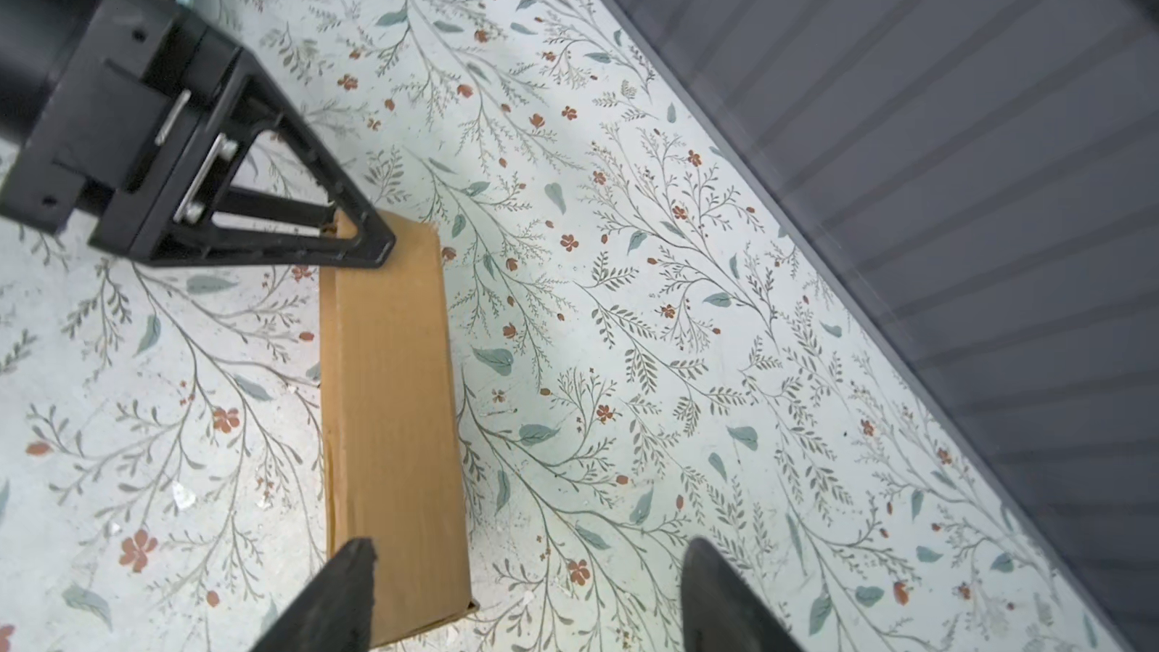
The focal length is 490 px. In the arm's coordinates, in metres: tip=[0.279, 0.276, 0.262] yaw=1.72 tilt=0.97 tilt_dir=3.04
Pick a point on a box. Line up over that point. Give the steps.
Box: at (392, 473)
Going straight down, the gripper lands at: (441, 560)
Gap right in the image ≈ -0.022 m
Gap up in the image ≈ 0.027 m
Image right, in the arm's axes = (cos(yaw), sin(yaw)) = (cos(1.72), sin(1.72)) = (-0.149, 0.989)
Image up, in the arm's axes = (-sin(yaw), cos(yaw)) = (-0.989, -0.149)
Move = gap right × image right + gap up × image up = -0.022 × (-0.149, 0.989) + 0.027 × (-0.989, -0.149) = (-0.023, -0.026) m
Target = tip + move = (0.279, 0.276) + (-0.023, -0.026) = (0.256, 0.250) m
Distance to move = √((-0.023)² + (-0.026)²) = 0.035 m
Lined up already (within 0.02 m)? 0.035 ≥ 0.02, so no
